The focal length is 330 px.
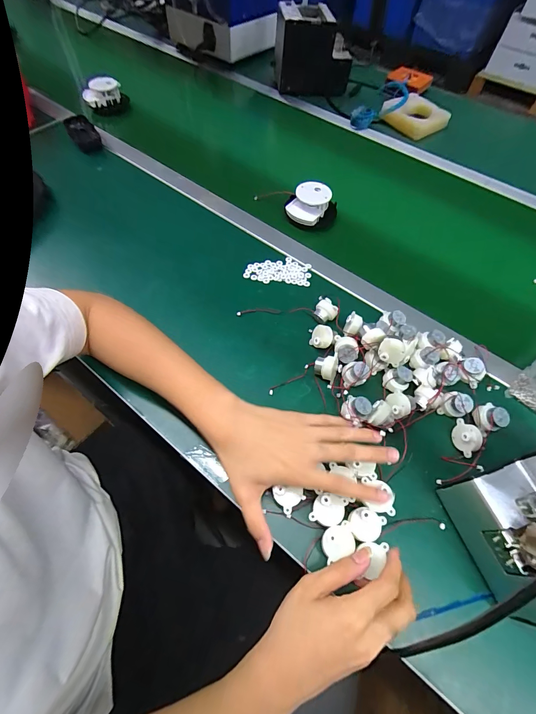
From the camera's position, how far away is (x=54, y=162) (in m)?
0.655

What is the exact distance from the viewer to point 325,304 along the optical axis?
0.479m

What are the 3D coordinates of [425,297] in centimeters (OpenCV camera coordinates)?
(31.7, -12.0, 65.5)

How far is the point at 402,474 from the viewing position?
403 millimetres

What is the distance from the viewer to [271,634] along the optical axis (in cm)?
28.3

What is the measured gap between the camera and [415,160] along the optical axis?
0.745 meters

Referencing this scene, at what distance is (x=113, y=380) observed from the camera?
0.431 metres

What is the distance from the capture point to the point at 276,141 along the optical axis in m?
0.952

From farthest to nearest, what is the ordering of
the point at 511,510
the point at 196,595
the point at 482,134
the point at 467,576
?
the point at 482,134
the point at 196,595
the point at 467,576
the point at 511,510

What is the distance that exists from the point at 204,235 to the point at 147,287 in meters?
0.145

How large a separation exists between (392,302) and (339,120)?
1.951 ft

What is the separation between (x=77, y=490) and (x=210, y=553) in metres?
0.211

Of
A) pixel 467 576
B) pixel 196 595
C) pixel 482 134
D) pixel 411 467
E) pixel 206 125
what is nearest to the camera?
pixel 467 576

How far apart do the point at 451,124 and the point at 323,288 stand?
2.204 ft

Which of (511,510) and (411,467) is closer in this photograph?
(511,510)

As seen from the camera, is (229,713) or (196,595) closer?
(229,713)

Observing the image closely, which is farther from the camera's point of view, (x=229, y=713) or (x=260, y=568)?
(x=260, y=568)

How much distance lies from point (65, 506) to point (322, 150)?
97.0 cm

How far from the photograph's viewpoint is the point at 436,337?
1.502 feet

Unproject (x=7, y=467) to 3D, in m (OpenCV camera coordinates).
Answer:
(-0.216, 0.092, 0.270)

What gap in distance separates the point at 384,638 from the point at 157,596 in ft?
1.081

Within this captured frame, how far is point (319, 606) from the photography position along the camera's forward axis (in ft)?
0.928

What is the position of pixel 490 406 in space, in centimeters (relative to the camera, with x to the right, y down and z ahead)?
(28.6, 6.4, 41.9)
